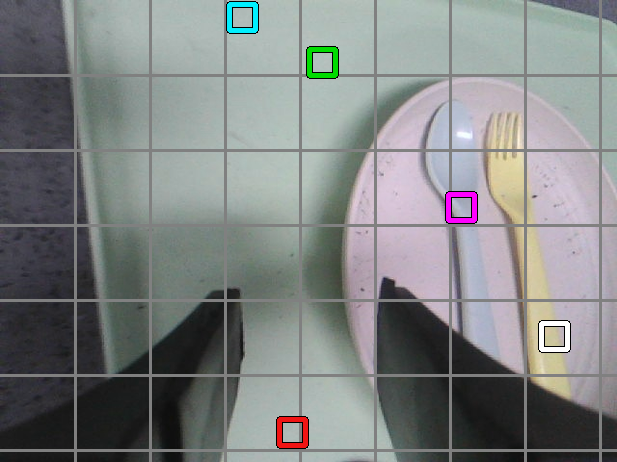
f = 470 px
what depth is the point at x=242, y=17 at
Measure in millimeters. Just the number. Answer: 205
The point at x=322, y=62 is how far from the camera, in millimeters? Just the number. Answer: 222
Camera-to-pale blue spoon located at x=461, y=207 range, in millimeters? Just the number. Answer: 237
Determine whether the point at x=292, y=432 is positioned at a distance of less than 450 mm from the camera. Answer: Yes
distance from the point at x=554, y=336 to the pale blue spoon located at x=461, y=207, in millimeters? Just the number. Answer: 89
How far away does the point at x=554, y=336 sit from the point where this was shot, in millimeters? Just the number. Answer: 253
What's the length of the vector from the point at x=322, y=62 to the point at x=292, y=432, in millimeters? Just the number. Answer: 162
